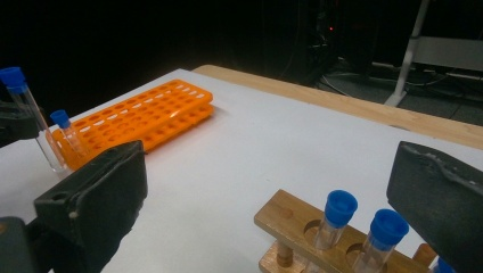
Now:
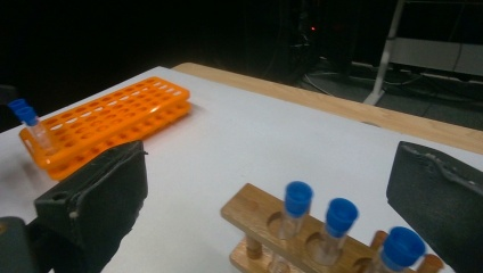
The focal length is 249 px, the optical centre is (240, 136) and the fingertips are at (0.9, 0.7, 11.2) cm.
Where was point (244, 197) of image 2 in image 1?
[277, 204]
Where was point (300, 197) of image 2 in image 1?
[342, 207]
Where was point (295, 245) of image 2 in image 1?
[334, 255]
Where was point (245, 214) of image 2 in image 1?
[280, 222]
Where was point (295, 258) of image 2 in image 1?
[334, 270]
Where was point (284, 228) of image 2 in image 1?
[321, 237]
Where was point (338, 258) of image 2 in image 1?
[381, 272]
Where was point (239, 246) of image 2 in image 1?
[269, 253]
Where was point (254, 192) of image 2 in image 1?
[288, 199]
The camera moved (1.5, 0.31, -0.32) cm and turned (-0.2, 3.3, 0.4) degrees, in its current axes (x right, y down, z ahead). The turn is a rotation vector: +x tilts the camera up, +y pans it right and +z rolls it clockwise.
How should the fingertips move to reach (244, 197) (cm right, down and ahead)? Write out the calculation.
In image 1: (277, 204)
Lens distortion: small
Without the rotation = (277, 204) rotated by (0.2, -3.3, -0.4) degrees = (263, 202)
Shift in x = 263 - 244 = 19 px
Pixels from centre = 263 - 240 = 23 px
Depth = (focal length * move right - pixels from centre * move ahead) / shift = (249 * 1.5 - 23 * (-0.32)) / 19 = (373.5 - (-7.36)) / 19 = 380.86 / 19 = 20.0 cm
Right of the camera = (x - centre x) * depth / focal length = (244 - 240) * 20.0 / 249 = 0.3 cm
Down from the camera = (y - centre y) * depth / focal length = (197 - 136) * 20.0 / 249 = 4.9 cm
From the fingertips = (right, down, depth) - fingertips = (0.3, 4.9, 20.0) - (0.9, 0.7, 11.2) = (-0.6, 4.2, 8.8) cm
Between the fingers? no
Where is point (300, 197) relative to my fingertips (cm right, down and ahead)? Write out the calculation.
In image 1: (342, 207)
Lens distortion: small
Without the rotation = (342, 207) rotated by (0.2, -3.3, -0.4) degrees = (326, 204)
Shift in x = 326 - 300 = 26 px
Pixels from centre = 326 - 240 = 86 px
Depth = (focal length * move right - pixels from centre * move ahead) / shift = (249 * 1.5 - 86 * (-0.32)) / 26 = (373.5 - (-27.52)) / 26 = 401.02 / 26 = 15.4 cm
Right of the camera = (x - centre x) * depth / focal length = (300 - 240) * 15.4 / 249 = 3.7 cm
Down from the camera = (y - centre y) * depth / focal length = (197 - 136) * 15.4 / 249 = 3.8 cm
From the fingertips = (right, down, depth) - fingertips = (3.7, 3.8, 15.4) - (0.9, 0.7, 11.2) = (2.8, 3.1, 4.2) cm
Between the fingers? no
